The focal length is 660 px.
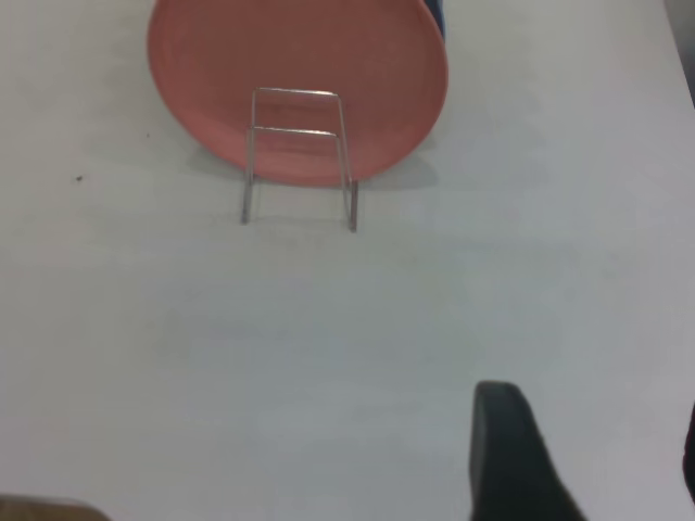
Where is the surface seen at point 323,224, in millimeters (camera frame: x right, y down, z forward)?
(-14, -33, 514)

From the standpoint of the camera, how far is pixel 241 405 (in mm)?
439

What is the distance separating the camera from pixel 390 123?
50.0 centimetres

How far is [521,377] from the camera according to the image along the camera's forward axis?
455mm

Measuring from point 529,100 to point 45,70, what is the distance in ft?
1.403

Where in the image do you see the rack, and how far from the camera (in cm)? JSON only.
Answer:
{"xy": [295, 131], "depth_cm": 51.4}

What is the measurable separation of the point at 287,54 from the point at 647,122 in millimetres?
322

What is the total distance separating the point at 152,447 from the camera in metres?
0.424

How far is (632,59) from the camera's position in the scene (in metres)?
0.617

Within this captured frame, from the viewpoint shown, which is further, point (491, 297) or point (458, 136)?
point (458, 136)

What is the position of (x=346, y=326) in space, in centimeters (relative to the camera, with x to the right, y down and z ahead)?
(0.4, 4.3, 47.0)

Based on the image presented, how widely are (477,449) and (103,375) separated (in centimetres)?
38.1

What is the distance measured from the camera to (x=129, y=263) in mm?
491

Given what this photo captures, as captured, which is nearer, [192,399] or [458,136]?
[192,399]

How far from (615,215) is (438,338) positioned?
7.21 inches

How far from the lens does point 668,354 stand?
1.530 feet

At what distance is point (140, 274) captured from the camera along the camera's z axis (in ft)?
1.597
